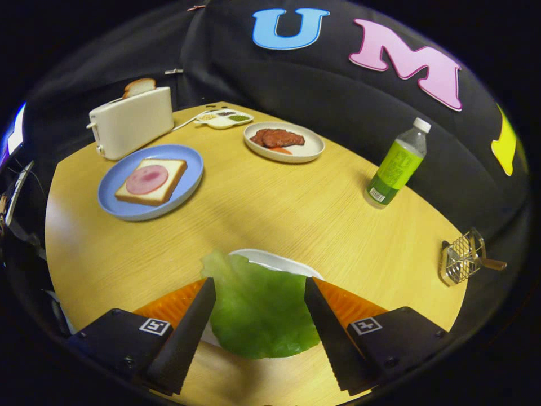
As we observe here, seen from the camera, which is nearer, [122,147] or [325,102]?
[122,147]

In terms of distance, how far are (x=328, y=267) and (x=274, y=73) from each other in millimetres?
719

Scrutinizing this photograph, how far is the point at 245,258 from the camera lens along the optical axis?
0.191 metres

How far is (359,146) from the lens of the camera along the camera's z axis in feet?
1.702

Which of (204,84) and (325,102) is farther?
(204,84)

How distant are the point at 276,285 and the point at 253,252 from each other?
57 millimetres

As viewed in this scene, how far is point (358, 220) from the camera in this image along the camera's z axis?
29.4 cm

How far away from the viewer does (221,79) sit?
685 mm

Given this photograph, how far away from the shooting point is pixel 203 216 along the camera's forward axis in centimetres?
24.8

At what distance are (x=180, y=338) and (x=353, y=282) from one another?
218 mm

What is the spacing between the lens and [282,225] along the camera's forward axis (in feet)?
0.852

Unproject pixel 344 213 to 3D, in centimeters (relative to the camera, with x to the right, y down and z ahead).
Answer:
(12.7, 2.0, 30.1)

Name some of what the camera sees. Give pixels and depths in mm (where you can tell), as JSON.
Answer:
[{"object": "small wire basket", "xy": [462, 259]}, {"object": "blue plate", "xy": [124, 210], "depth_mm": 224}, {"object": "green lettuce leaf", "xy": [259, 310], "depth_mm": 142}, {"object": "white tray", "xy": [271, 260], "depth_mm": 206}, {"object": "white plate", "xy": [305, 152]}, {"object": "green-labelled bottle", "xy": [398, 166], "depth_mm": 257}]

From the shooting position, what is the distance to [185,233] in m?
0.223

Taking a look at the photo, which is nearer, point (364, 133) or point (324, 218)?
point (324, 218)

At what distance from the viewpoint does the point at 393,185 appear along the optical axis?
0.282 metres

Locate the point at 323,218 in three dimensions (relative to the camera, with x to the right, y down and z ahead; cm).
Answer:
(8.3, 2.8, 28.3)

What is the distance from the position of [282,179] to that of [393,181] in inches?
8.21
